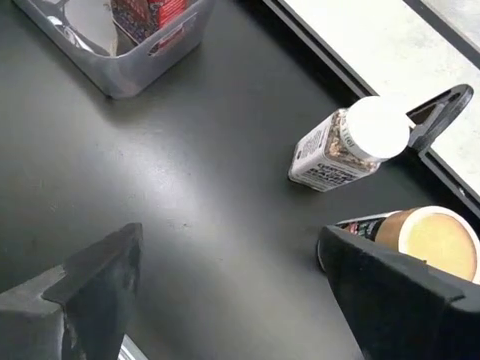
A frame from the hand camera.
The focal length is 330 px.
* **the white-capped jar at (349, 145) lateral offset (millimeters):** right 91
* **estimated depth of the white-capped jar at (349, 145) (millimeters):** 222
